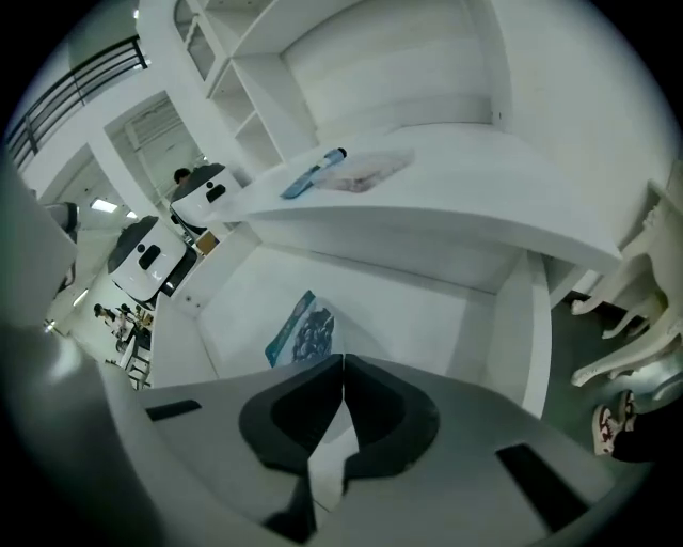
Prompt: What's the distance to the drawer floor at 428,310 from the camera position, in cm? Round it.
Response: ~17 cm

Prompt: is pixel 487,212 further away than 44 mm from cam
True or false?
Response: True

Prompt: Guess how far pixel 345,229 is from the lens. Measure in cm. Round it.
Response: ~21 cm

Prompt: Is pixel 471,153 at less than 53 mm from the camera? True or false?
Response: False

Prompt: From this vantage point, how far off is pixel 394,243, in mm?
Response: ~177 mm

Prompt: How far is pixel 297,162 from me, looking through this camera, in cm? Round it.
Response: ~43 cm

